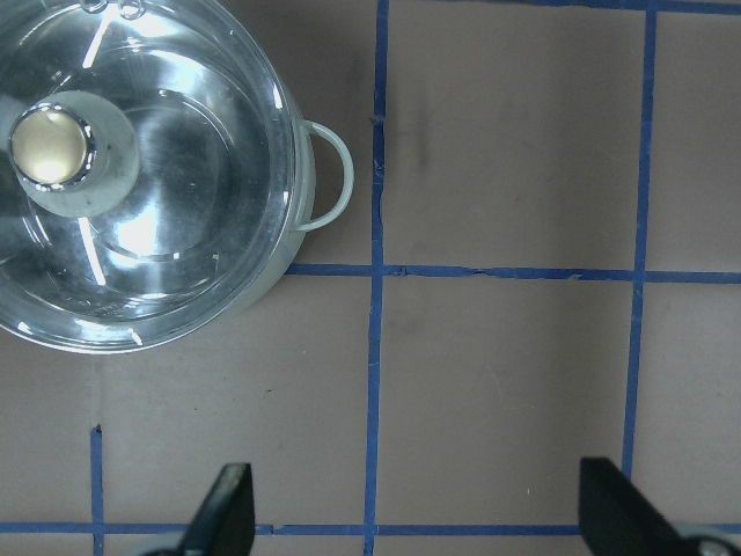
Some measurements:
(1) The gripper should point straight at the lid seen at 147,130. How far must it move in each in-plane direction?
Solution: 182 mm to the left and 141 mm up
(2) What forward distance along the gripper's axis separates the fingertips from the lid seen at 147,130?
Solution: 262 mm
